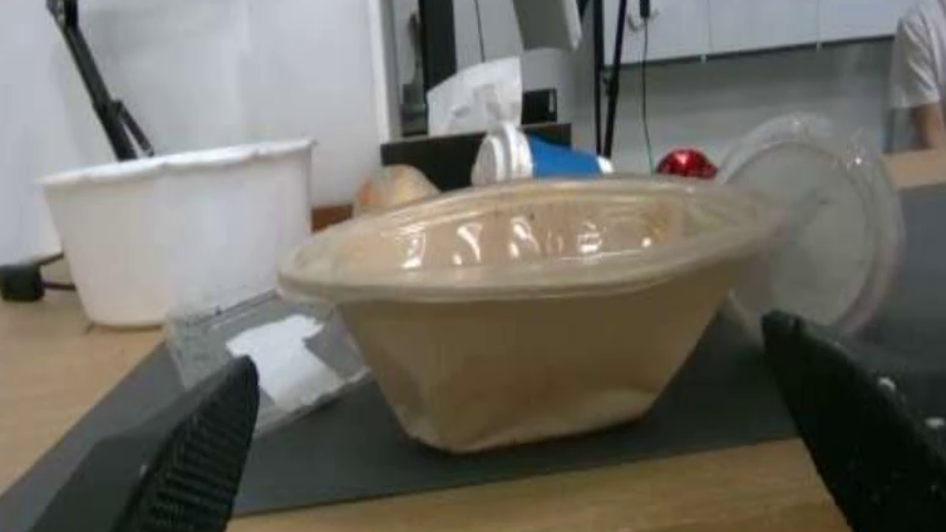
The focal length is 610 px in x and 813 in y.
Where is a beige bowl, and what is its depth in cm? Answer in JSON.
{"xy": [518, 309], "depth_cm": 19.3}
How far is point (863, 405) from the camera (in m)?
0.093
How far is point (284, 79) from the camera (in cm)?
73.2
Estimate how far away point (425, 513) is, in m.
0.207
